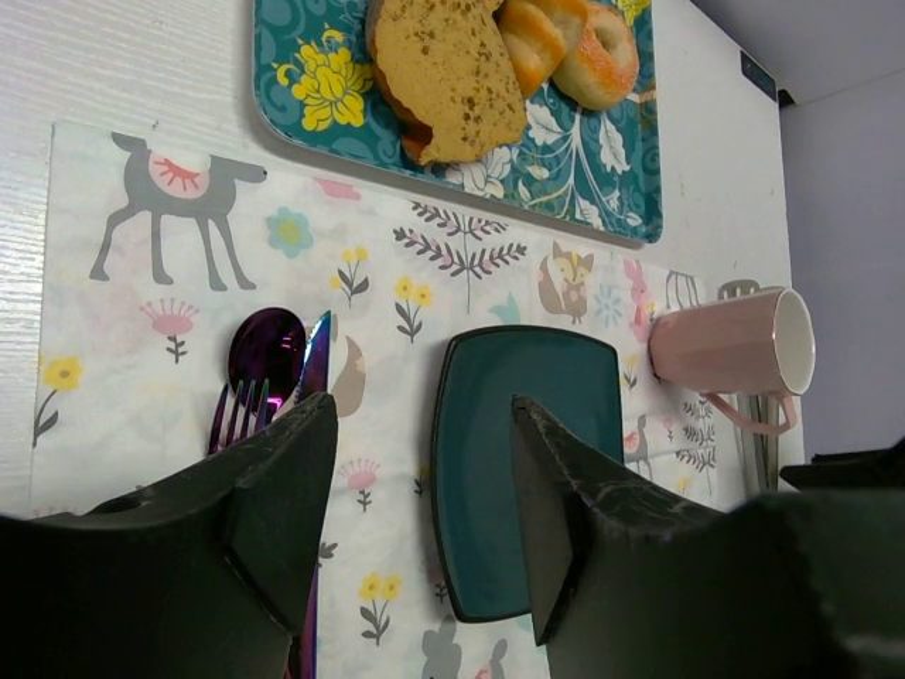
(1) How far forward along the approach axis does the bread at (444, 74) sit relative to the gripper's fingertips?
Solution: 0.249 meters
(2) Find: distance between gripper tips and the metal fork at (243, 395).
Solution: 0.143 meters
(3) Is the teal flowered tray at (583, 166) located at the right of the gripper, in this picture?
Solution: yes
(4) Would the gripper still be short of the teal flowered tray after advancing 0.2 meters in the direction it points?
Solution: yes
